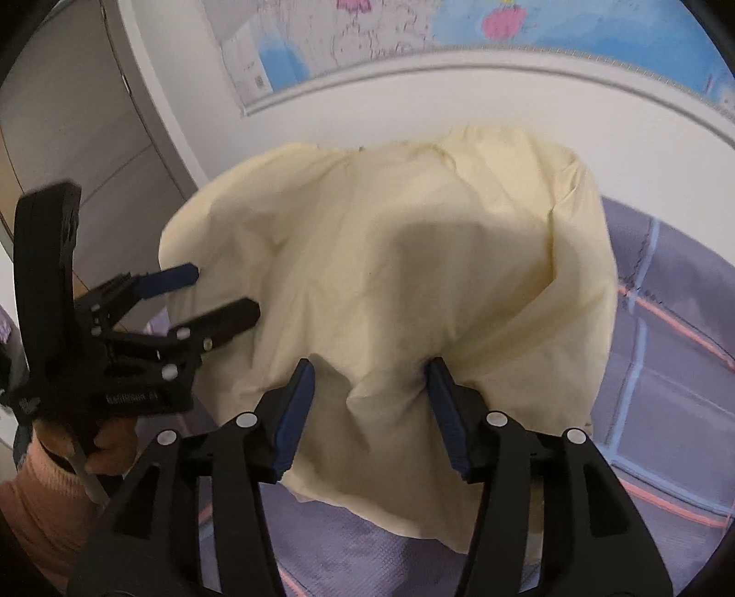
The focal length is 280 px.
Can you estimate how far the spot at (x=305, y=468) is from the spot at (x=200, y=413)? I need it in cm. Leave out the unit. -> 12.0
Can you estimate how far the spot at (x=461, y=199) is from the spot at (x=466, y=323)? I need it in cm. Leave out the unit. -> 6.2
Can you estimate how far the spot at (x=164, y=141) is from the spot at (x=446, y=132)? I need it in cm. Leave out the unit. -> 112.2
Could you estimate how far the spot at (x=439, y=371) is from the camera? I need it in cm. Leave out the unit. -> 10.1
